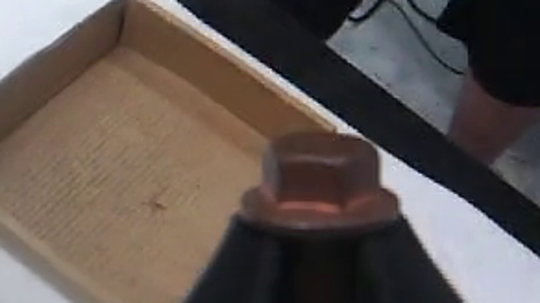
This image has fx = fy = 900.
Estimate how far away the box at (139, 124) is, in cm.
49.6
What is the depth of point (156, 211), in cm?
49.6
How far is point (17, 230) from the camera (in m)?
0.447
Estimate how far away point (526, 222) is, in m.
0.542
